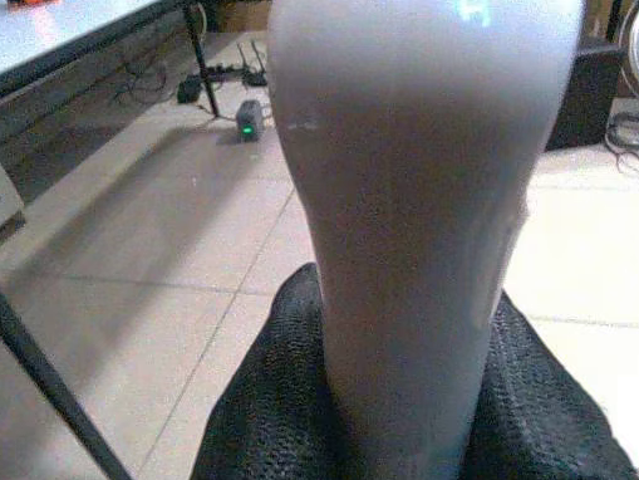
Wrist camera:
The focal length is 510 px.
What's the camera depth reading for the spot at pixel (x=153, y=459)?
Around 34.1 inches.
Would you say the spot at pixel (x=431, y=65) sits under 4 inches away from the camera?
Yes.
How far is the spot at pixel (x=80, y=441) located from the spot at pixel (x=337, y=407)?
Around 31.0 inches.
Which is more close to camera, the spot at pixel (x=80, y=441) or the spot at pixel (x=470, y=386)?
The spot at pixel (x=470, y=386).
